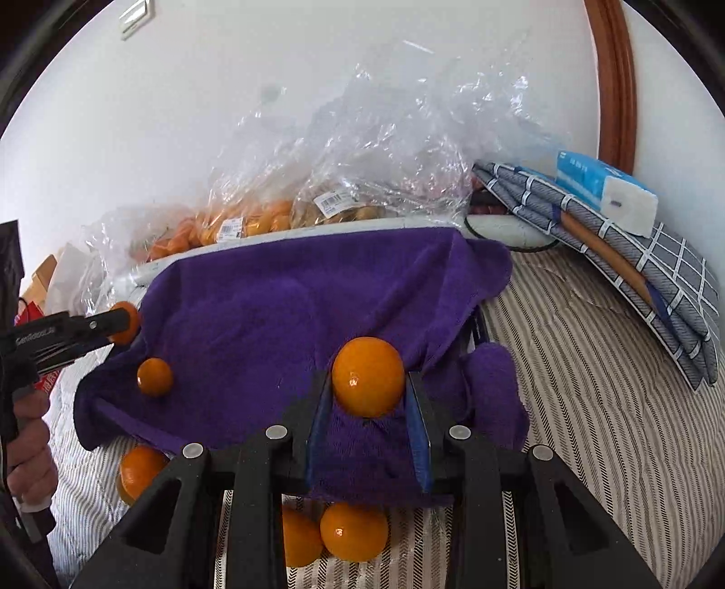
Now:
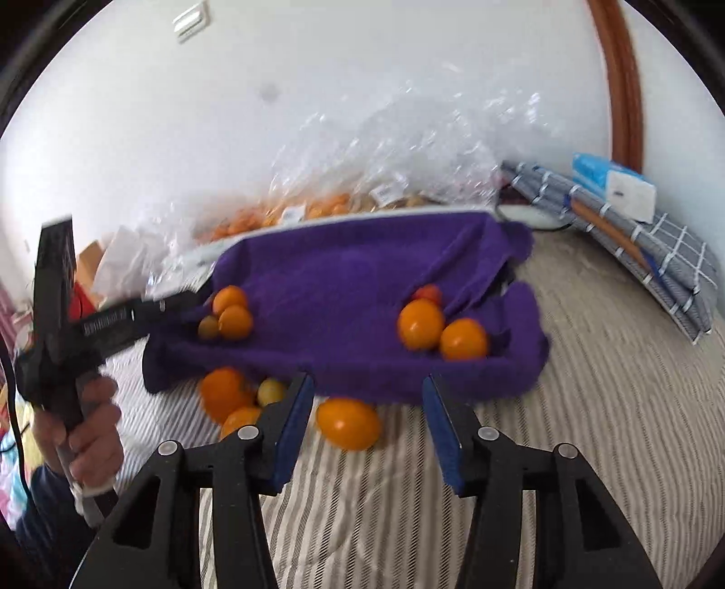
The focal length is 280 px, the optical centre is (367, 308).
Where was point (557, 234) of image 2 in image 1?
[542, 253]
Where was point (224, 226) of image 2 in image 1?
[163, 241]
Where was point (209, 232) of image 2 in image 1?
[148, 249]
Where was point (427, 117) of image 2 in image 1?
[384, 108]
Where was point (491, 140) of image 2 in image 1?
[461, 135]
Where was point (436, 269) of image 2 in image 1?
[384, 310]
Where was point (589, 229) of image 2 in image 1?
[583, 250]
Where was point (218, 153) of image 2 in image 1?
[159, 159]
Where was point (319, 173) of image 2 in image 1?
[261, 178]
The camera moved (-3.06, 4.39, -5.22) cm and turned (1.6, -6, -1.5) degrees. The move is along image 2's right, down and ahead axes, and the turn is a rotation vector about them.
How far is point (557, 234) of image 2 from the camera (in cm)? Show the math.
In image 1: (542, 253)
Lens distortion: too large to triangulate
Depth ≈ 28.7 cm
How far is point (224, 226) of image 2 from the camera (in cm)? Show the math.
In image 1: (163, 241)
Lens distortion: too large to triangulate
Depth ≈ 43.6 cm
